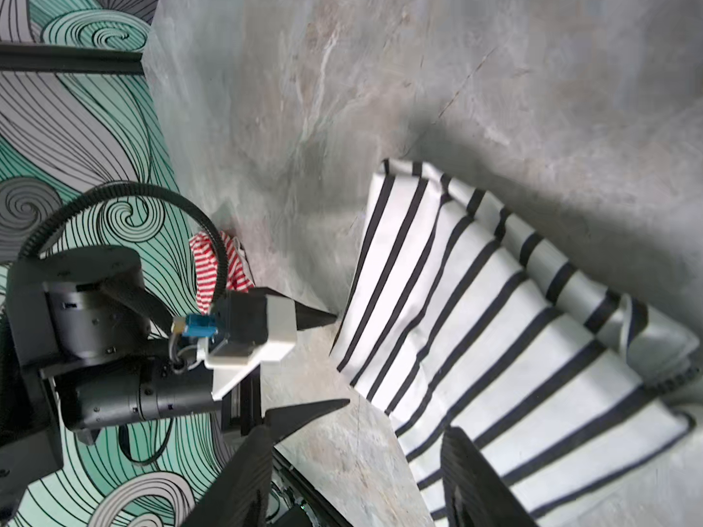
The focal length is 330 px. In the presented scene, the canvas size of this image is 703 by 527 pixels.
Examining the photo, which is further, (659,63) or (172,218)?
(172,218)

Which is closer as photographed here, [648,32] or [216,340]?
[648,32]

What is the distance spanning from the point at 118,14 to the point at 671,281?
0.732 metres

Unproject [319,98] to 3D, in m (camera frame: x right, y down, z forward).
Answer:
(-0.025, -0.122, 0.258)

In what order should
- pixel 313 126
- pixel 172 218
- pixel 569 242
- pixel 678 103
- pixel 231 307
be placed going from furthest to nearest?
pixel 172 218
pixel 313 126
pixel 231 307
pixel 569 242
pixel 678 103

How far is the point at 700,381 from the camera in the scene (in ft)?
0.397

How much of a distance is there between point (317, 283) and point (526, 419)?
23.0cm

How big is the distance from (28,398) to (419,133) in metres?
0.296

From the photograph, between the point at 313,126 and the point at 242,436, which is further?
the point at 313,126

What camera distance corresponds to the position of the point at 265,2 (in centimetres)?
27.7

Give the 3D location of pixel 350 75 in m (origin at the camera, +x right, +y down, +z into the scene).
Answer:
(-0.001, -0.123, 0.227)

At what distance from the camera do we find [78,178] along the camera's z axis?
0.598 metres

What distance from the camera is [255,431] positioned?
0.307 ft

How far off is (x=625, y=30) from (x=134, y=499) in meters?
0.914

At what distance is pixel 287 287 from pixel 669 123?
0.347 meters

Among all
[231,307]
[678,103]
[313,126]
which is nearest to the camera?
[678,103]

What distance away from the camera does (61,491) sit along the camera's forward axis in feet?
1.938

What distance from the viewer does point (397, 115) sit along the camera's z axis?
20.6 centimetres

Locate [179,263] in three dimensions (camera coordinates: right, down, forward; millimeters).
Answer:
(-364, -1, 699)

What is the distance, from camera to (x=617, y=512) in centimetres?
17.3

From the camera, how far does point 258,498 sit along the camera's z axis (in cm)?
8.3

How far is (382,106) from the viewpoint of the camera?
21.3cm

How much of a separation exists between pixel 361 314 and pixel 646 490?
0.176 metres
